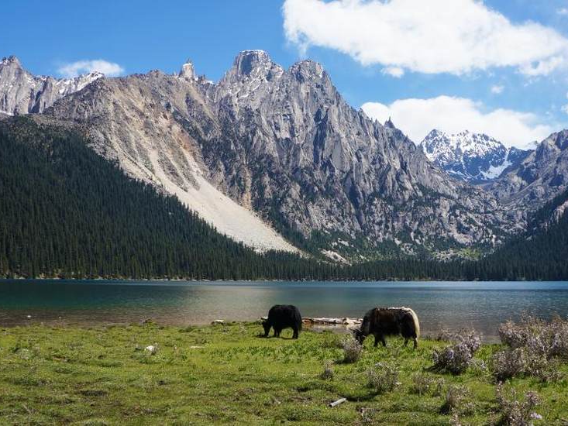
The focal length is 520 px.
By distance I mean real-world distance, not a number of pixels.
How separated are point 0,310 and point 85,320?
16.6 m

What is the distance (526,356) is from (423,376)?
5.21m

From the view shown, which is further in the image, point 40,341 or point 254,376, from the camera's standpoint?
point 40,341

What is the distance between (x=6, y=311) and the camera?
66.6 meters

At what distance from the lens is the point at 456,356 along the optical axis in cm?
2125

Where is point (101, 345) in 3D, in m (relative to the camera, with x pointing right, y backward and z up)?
(-11.28, -33.34, -8.25)

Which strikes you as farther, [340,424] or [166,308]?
[166,308]

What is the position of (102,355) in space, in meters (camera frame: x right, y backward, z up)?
(-9.32, -27.78, -7.36)

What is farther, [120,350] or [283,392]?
[120,350]

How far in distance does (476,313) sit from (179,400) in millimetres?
62381

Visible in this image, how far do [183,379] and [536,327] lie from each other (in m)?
20.3

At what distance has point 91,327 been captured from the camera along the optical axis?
1992 inches

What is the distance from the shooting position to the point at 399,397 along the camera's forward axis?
651 inches

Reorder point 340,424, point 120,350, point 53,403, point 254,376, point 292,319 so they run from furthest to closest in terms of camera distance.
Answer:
point 292,319 → point 120,350 → point 254,376 → point 53,403 → point 340,424

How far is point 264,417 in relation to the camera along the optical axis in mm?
14779

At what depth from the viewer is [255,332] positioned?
4498 centimetres

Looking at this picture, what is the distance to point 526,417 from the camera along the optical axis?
1228 centimetres

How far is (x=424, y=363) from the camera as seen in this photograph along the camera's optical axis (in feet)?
78.4

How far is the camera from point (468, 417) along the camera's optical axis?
46.0ft

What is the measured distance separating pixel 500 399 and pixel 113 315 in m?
58.8

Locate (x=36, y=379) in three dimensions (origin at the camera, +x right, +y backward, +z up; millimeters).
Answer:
(-9251, -20380, -6257)

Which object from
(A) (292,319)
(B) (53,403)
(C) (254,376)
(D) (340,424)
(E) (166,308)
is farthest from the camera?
(E) (166,308)

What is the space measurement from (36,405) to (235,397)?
597 centimetres
